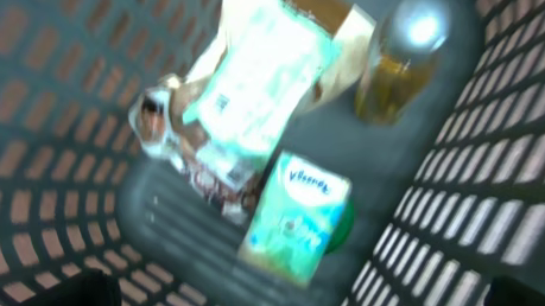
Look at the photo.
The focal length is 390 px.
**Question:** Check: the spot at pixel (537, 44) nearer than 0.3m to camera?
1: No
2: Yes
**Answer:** 2

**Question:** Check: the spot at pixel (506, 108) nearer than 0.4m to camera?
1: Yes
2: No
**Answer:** 1

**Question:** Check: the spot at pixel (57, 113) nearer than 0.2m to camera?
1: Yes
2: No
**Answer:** 2

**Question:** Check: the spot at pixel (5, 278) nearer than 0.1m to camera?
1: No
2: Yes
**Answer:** 1

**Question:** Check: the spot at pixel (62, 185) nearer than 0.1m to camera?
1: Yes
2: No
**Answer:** 2

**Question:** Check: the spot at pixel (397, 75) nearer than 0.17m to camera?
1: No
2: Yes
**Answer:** 1

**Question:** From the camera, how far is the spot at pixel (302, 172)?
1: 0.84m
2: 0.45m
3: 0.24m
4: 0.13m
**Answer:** 3

